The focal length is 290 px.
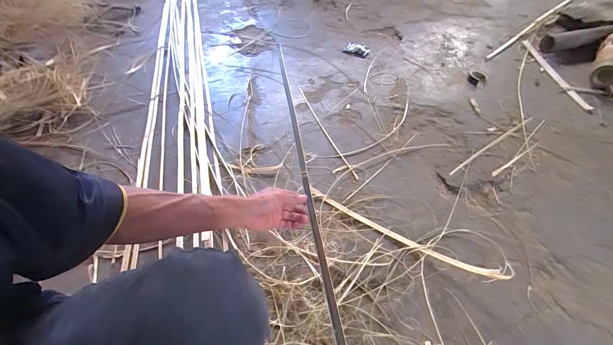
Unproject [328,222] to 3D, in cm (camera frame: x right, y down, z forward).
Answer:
(5.2, 12.0, 69.0)

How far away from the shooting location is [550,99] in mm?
970

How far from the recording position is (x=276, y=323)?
552 mm

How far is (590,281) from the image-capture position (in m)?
0.599

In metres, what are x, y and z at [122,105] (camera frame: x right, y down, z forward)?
(-0.604, -0.219, 0.959)

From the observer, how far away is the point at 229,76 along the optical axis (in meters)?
1.055

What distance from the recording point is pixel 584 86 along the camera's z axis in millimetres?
1009

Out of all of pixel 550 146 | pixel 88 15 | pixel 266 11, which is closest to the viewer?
pixel 550 146

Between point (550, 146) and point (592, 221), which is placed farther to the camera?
point (550, 146)

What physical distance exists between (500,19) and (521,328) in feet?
4.468

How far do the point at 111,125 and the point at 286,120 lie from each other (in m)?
0.538

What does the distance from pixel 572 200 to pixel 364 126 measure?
55.1 cm

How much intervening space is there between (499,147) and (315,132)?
0.534 m

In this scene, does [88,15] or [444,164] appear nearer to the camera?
[444,164]

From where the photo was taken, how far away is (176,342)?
0.162m

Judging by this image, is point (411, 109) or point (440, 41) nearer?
point (411, 109)

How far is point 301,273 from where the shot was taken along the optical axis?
620mm

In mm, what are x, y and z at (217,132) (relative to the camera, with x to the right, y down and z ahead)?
(-267, -118, 869)

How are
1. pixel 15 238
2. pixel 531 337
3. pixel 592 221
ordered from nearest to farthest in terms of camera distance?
1. pixel 15 238
2. pixel 531 337
3. pixel 592 221

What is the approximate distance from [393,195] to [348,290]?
27.5 centimetres

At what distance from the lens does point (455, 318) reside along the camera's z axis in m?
0.568

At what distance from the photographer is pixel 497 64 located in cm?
112.2

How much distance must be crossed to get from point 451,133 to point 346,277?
1.830ft
